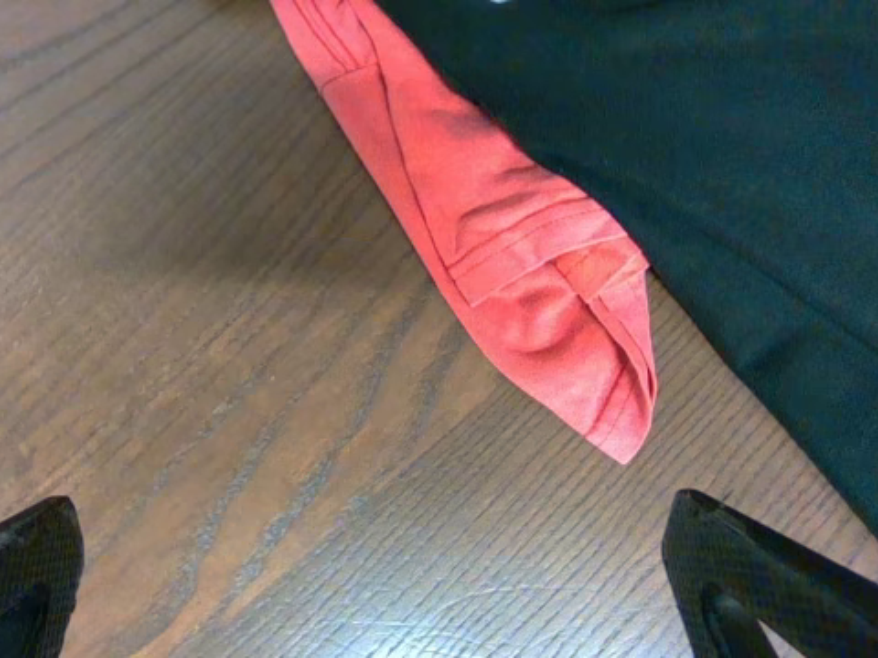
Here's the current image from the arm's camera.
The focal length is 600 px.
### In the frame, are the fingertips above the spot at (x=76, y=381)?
No.

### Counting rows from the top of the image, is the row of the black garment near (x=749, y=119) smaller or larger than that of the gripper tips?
The row number is smaller for the black garment near (x=749, y=119).

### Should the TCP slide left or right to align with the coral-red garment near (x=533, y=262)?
Right, judging by the image.

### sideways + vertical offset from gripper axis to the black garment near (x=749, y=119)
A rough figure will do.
The gripper should go 0.15 m right and 0.05 m up.

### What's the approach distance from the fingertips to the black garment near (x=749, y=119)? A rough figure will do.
0.17 m ahead.

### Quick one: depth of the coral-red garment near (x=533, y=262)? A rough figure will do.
About 0.21 m.

